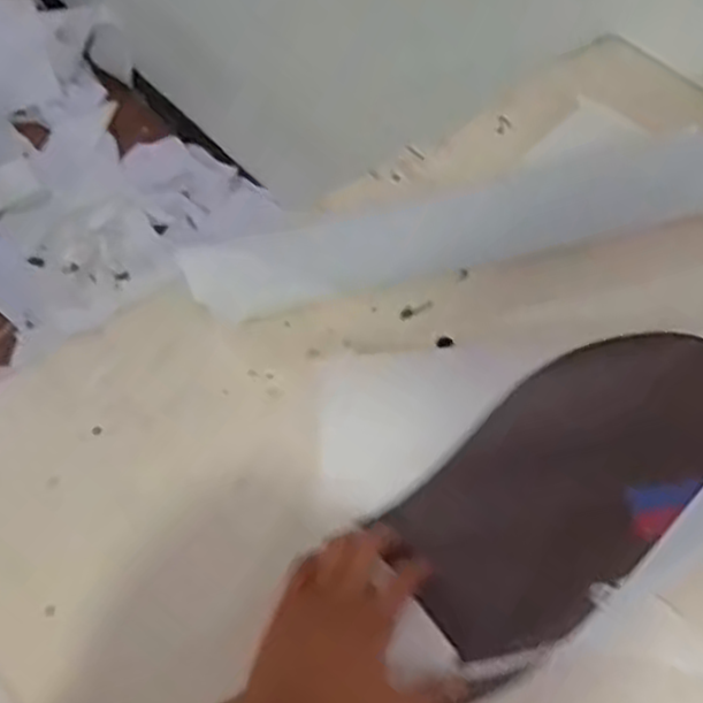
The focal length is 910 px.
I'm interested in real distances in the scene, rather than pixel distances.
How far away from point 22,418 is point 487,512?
1.101ft

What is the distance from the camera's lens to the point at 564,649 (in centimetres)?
54.9

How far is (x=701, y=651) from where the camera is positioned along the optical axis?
1.858ft

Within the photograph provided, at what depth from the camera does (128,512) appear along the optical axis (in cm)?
62.6

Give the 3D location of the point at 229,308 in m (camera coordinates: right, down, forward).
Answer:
(-0.095, -0.033, 0.711)

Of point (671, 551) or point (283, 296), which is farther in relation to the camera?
point (283, 296)

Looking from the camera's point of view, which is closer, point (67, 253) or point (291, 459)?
point (291, 459)

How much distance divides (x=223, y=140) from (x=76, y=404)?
1.407 meters

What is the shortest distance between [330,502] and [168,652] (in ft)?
0.471

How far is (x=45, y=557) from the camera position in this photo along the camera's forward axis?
60.4 cm

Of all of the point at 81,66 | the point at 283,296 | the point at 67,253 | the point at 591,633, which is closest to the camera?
the point at 591,633

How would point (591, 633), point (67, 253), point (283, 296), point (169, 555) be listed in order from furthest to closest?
point (67, 253), point (283, 296), point (169, 555), point (591, 633)

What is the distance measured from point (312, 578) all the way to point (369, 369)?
0.555 ft

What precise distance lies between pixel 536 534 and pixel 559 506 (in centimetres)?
2.5

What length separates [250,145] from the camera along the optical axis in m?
1.961

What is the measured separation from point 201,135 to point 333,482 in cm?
150.8

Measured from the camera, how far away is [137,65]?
81.01 inches

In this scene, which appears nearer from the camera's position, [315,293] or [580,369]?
[580,369]

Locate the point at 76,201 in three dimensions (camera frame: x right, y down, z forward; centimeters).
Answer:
(-58.2, -31.7, 192.4)

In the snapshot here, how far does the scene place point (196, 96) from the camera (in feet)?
6.610

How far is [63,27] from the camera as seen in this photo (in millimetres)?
2162

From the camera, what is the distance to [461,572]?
1.946 feet

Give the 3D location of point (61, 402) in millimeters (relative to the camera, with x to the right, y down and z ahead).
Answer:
(-212, 37, 668)
